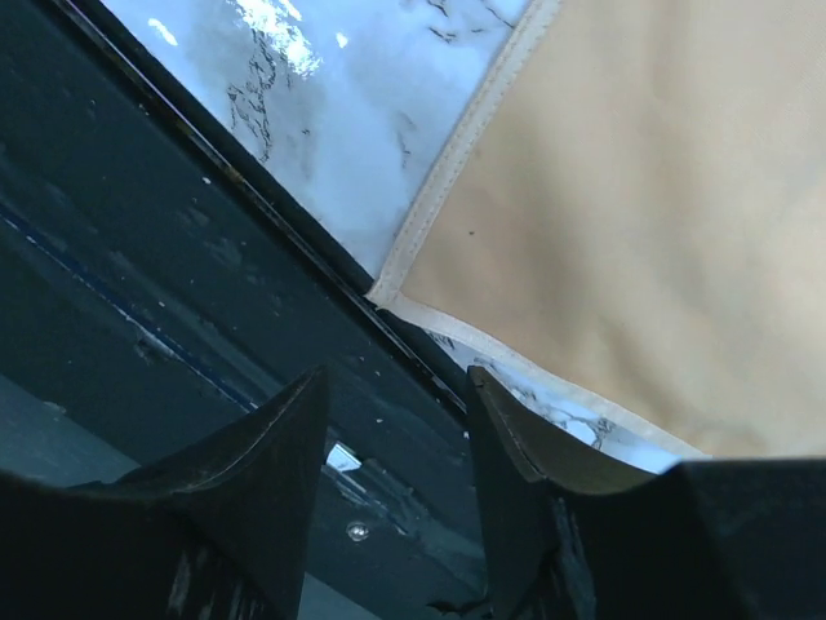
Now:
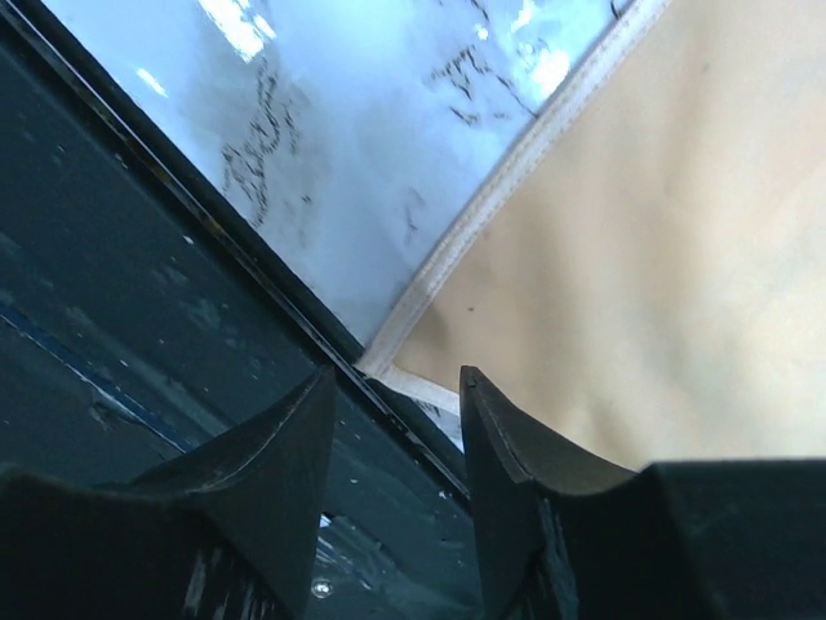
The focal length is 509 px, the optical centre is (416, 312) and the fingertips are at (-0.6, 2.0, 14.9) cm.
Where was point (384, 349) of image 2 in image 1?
[392, 278]
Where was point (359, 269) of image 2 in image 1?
[360, 198]
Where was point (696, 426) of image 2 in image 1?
[721, 353]
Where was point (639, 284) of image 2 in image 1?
[640, 197]
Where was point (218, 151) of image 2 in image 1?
[224, 92]
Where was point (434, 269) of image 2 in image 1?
[431, 193]
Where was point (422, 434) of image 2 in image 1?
[439, 370]
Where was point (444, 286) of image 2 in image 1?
[442, 210]
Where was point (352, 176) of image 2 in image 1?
[345, 105]
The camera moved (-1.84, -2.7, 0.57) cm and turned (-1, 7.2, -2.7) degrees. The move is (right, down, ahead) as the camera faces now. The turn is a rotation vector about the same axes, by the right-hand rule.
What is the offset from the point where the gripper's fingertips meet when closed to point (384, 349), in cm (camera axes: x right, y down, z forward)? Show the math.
Same point in image 1: (392, 278)
Lens distortion: small
Without the rotation = (392, 278) rotated by (1, -7.2, 2.7) degrees = (329, 266)
Shift in y = 266 − 349 = -83 px
Pixels from centre = 266 − 312 = -46 px
Depth = (focal length × move down − pixels from centre × move ahead) / shift = (509 × (-2.7) − (-46) × 0.57) / (-83) = (-1374.3 − (-26.22)) / (-83) = -1348.08 / (-83) = 16.2 cm
Right of the camera = (x − centre x) × depth / focal length = (384 − 416) × 16.2 / 509 = -1.0 cm
Down from the camera = (y − centre y) × depth / focal length = (349 − 312) × 16.2 / 509 = 1.2 cm
From the fingertips = (right, down, depth) − fingertips = (-1.0, 1.2, 16.2) − (-0.6, 2.0, 14.9) = (-0.4, -0.8, 1.3) cm
Between the fingers? maybe
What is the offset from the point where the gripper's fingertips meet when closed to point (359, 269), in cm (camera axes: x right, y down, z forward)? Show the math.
Same point in image 1: (360, 198)
Lens distortion: small
Without the rotation = (360, 198) rotated by (1, -7.2, 2.7) degrees = (300, 182)
Shift in y = 182 − 269 = -87 px
Pixels from centre = 182 − 312 = -130 px
Depth = (focal length × move down − pixels from centre × move ahead) / shift = (509 × (-2.7) − (-130) × 0.57) / (-87) = (-1374.3 − (-74.1)) / (-87) = -1300.2 / (-87) = 14.9 cm
Right of the camera = (x − centre x) × depth / focal length = (359 − 416) × 14.9 / 509 = -1.7 cm
Down from the camera = (y − centre y) × depth / focal length = (269 − 312) × 14.9 / 509 = -1.3 cm
From the fingertips = (right, down, depth) − fingertips = (-1.7, -1.3, 14.9) − (-0.6, 2.0, 14.9) = (-1.1, -3.3, 0.0) cm
Between the fingers? no
